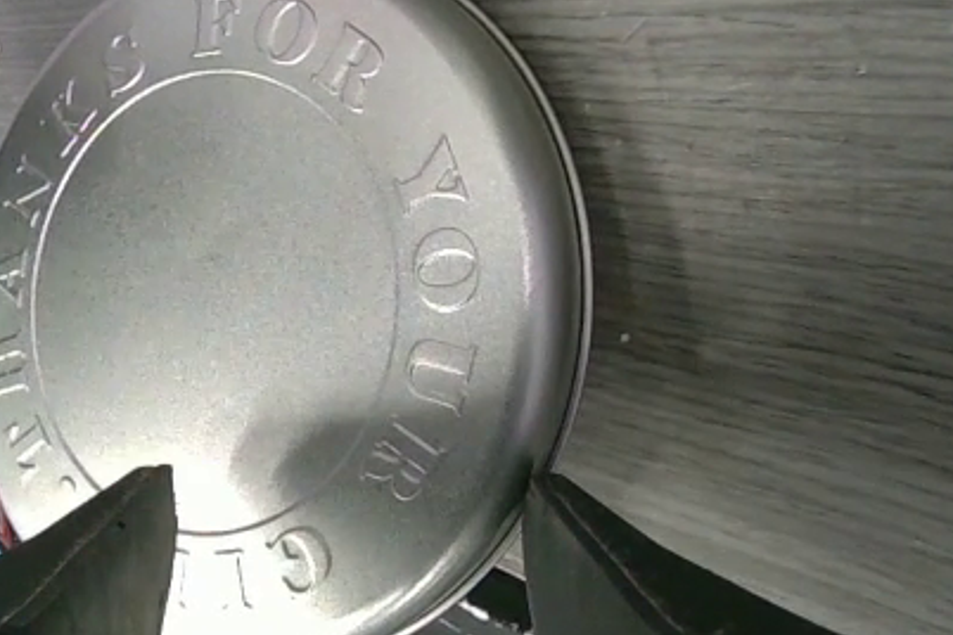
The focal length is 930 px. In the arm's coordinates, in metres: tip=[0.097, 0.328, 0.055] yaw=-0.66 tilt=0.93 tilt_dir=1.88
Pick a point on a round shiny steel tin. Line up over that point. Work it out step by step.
Round shiny steel tin: pixel (280, 252)
Spot straight below the gripper: (355, 487)
Error right in the image ≈ -0.025 m
Error up in the image ≈ 0.032 m
Image right, in the arm's axes = (cos(yaw), sin(yaw)) = (cos(-0.66), sin(-0.66)) = (0.790, -0.613)
Image up, in the arm's axes = (-sin(yaw), cos(yaw)) = (0.613, 0.790)
Move = error right × image right + error up × image up = -0.025 × (0.790, -0.613) + 0.032 × (0.613, 0.790) = (0.000, 0.041) m
Goal = tip + move = (0.097, 0.328) + (0.000, 0.041) = (0.097, 0.369) m
Length of the move = √(0.000² + 0.041²) = 0.041 m
Lined up to begin with (within 0.02 m)? 0.041 ≥ 0.02, so no
